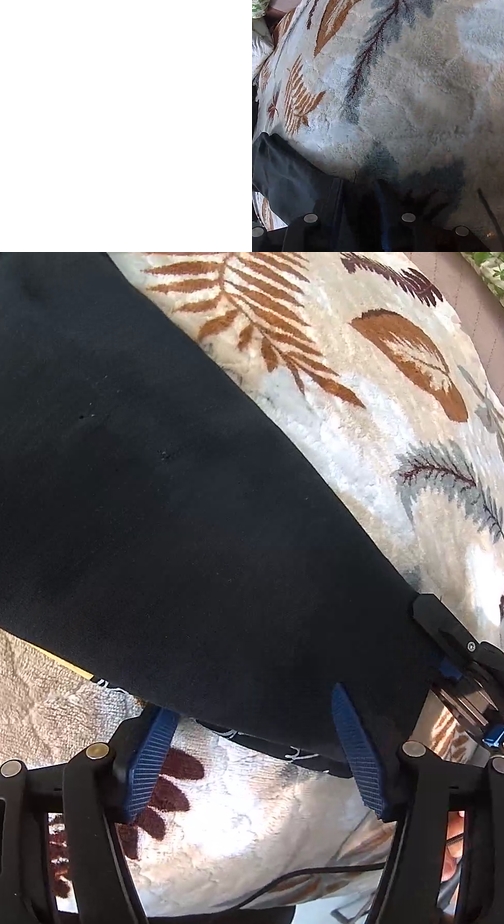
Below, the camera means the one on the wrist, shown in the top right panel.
Question: delta depth the spot at 319,129 vs the spot at 372,228?
Answer: 8 centimeters

Question: Distance from camera to the spot at 472,231: does it exceed 4.2 centimeters?
Answer: yes

Question: Say which is nearer to the lens: the spot at 484,36 or the spot at 338,106.
Answer: the spot at 484,36

